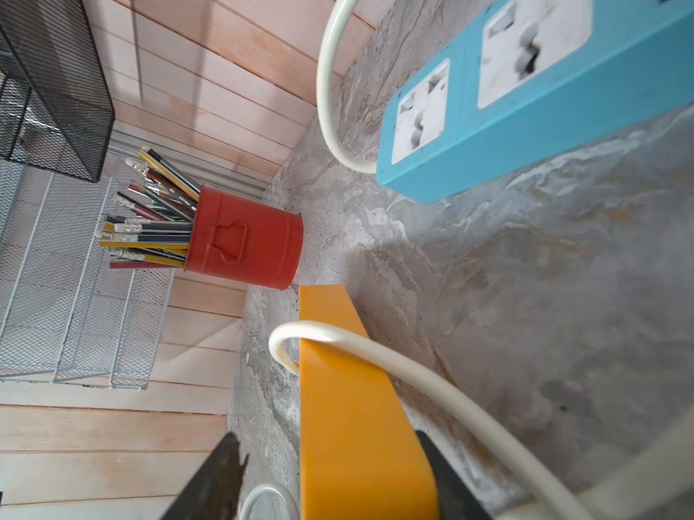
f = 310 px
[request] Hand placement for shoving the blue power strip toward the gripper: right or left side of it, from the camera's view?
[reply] right
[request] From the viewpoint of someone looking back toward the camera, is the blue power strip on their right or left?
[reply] left
